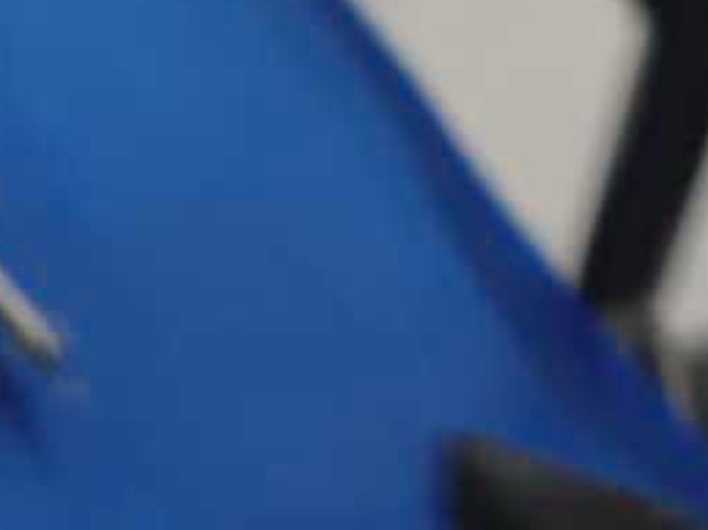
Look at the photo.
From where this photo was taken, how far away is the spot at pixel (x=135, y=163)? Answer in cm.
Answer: Approx. 53.4 cm
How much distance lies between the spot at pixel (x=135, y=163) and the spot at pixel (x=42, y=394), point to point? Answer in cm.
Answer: Approx. 10.5 cm
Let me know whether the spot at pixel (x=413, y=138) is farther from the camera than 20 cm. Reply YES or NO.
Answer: YES
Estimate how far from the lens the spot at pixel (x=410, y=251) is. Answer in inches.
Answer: Approx. 20.5 in
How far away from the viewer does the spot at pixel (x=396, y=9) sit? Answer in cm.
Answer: Approx. 66.2 cm
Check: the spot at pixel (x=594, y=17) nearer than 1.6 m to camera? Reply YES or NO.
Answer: YES
